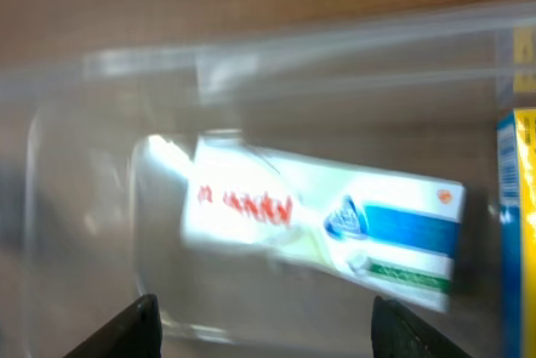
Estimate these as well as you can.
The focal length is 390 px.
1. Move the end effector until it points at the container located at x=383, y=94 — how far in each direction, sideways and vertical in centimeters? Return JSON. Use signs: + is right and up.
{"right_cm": 5, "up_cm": 2}
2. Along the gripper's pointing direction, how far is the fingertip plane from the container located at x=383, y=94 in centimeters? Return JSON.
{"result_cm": 12}
